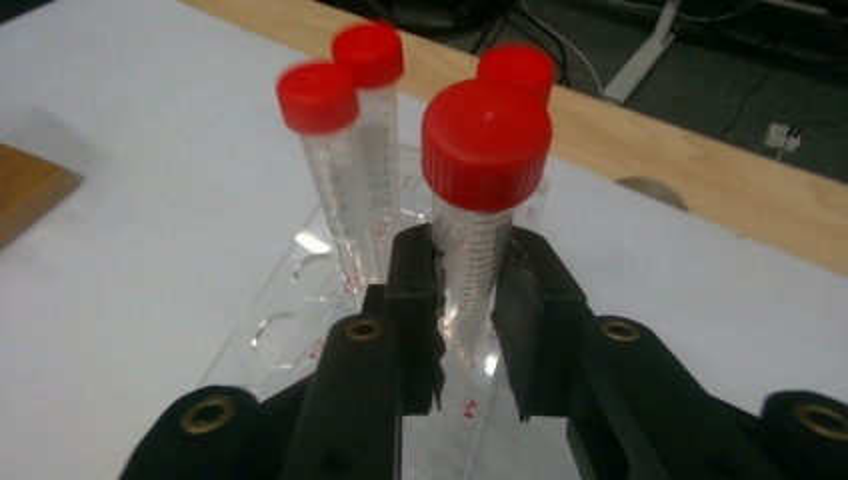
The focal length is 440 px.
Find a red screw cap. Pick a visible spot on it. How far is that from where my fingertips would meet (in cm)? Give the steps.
Where the fingertips would meet: pixel (457, 264), depth ≈ 11.2 cm
Red screw cap: pixel (367, 45), depth ≈ 12.3 cm
Forward = object depth - fingertip depth = 12.3 - 11.2 = 1.1 cm
Right of the fingertips ≈ -2.5 cm
Down from the fingertips ≈ -6.2 cm
Straight-line distance = √(forward² + right² + down²) = √(1.1² + (-2.5)² + (-6.2)²) = 6.8 cm
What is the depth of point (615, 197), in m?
0.25
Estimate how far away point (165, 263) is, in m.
0.23
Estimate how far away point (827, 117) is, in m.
1.20
